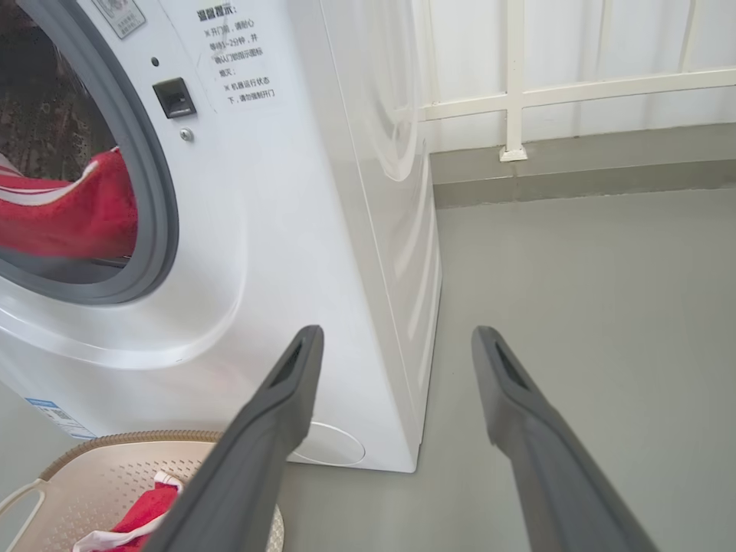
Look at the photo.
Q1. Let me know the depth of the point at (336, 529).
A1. About 44.7 cm.

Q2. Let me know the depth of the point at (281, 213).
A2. About 25.8 cm.

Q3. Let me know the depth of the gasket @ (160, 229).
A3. About 31.3 cm.

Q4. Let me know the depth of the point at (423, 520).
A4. About 43.2 cm.

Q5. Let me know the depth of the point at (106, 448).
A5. About 46.8 cm.

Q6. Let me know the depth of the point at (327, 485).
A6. About 49.1 cm.

